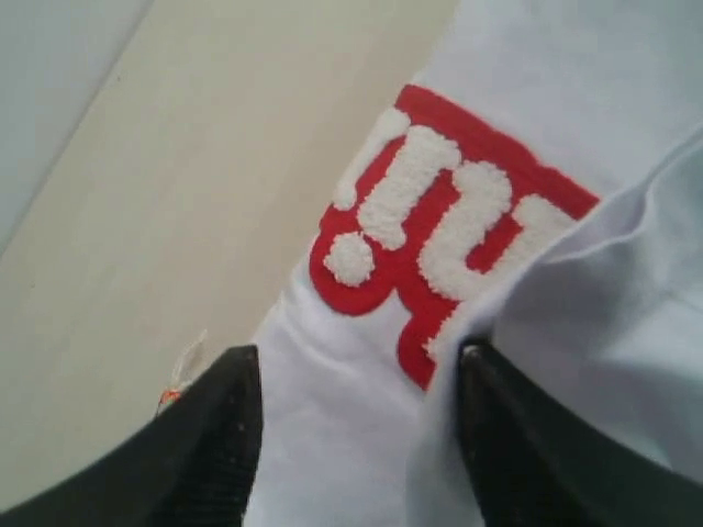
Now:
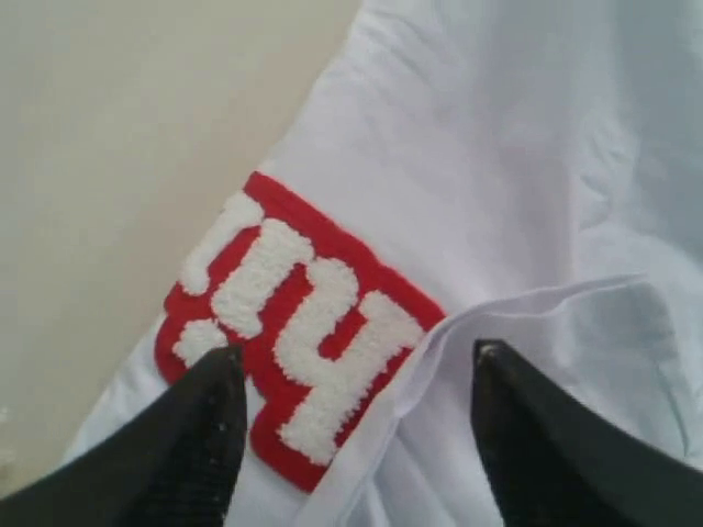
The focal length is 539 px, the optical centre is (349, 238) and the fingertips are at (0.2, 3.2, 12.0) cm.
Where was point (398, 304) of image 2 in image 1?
[559, 208]
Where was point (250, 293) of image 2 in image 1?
[394, 204]
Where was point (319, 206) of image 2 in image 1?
[469, 108]
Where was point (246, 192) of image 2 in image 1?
[396, 106]
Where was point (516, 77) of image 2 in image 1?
out of view
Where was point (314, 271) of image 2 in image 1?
[461, 177]
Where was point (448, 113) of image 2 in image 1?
out of view
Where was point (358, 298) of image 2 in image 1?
[512, 203]
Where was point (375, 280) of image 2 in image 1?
[531, 183]
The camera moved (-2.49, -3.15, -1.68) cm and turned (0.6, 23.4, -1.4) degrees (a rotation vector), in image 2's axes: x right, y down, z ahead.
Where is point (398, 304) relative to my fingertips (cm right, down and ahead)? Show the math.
Same point in image 1: (559, 208)
Lens distortion: small
With the camera's turn undone = (559, 208) rotated by (-0.6, -23.4, 1.4) degrees = (330, 218)
Shift in y = 218 − 304 = -86 px
Pixels from centre = 218 − 238 = -20 px
Depth = (focal length × move down − pixels from centre × move ahead) ÷ shift = (539 × (-3.15) − (-20) × (-1.68)) ÷ (-86) = (-1697.85 − 33.6) ÷ (-86) = -1731.45 ÷ (-86) = 20.1 cm
Right of the camera = (x − centre x) × depth ÷ focal length = (398 − 349) × 20.1 ÷ 539 = 1.8 cm
Down from the camera = (y − centre y) × depth ÷ focal length = (304 − 238) × 20.1 ÷ 539 = 2.5 cm
From the fingertips = (right, down, depth) − fingertips = (1.8, 2.5, 20.1) − (0.2, 3.2, 12.0) = (1.6, -0.7, 8.1) cm
Would the fingertips close on that exact spot? no
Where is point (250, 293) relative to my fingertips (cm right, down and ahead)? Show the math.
Same point in image 1: (394, 204)
Lens distortion: small
With the camera's turn undone = (394, 204) rotated by (-0.6, -23.4, 1.4) degrees = (168, 206)
Shift in y = 206 − 293 = -87 px
Pixels from centre = 206 − 238 = -32 px
Depth = (focal length × move down − pixels from centre × move ahead) ÷ shift = (539 × (-3.15) − (-32) × (-1.68)) ÷ (-87) = (-1697.85 − 53.76) ÷ (-87) = -1751.61 ÷ (-87) = 20.1 cm
Right of the camera = (x − centre x) × depth ÷ focal length = (250 − 349) × 20.1 ÷ 539 = -3.7 cm
Down from the camera = (y − centre y) × depth ÷ focal length = (293 − 238) × 20.1 ÷ 539 = 2.1 cm
From the fingertips = (right, down, depth) − fingertips = (-3.7, 2.1, 20.1) − (0.2, 3.2, 12.0) = (-3.9, -1.1, 8.1) cm
Would the fingertips close on that exact spot? no
